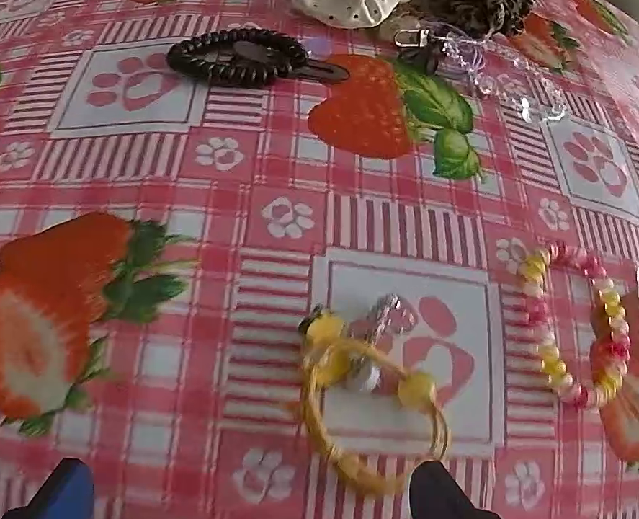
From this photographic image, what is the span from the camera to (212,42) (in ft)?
0.658

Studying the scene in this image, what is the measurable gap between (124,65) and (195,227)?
4.42 inches

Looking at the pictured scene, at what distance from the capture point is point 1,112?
7.10 inches

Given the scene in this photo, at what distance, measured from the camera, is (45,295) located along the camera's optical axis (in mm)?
143

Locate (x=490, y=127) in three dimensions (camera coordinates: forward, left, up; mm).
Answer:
(216, -91, 71)

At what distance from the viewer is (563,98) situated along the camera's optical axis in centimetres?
24.8

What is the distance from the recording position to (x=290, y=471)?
0.130 m

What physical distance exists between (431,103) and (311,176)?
0.085 meters

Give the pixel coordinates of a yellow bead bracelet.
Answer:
(371, 405)

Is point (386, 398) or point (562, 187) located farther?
point (562, 187)

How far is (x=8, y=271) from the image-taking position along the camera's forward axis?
144 mm

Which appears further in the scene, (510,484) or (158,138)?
(158,138)

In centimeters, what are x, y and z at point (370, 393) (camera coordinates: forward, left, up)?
(14.6, -1.8, -4.5)

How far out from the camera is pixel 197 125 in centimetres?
18.6

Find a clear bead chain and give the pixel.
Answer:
(511, 84)

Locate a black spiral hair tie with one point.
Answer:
(238,57)

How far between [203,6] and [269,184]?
0.471 ft

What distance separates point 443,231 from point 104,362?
0.460 feet

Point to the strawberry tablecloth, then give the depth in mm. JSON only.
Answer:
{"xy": [173, 196], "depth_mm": 167}

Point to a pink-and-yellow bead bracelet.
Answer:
(576, 326)

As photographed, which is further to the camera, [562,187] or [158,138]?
[562,187]

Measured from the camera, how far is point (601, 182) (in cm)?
21.8
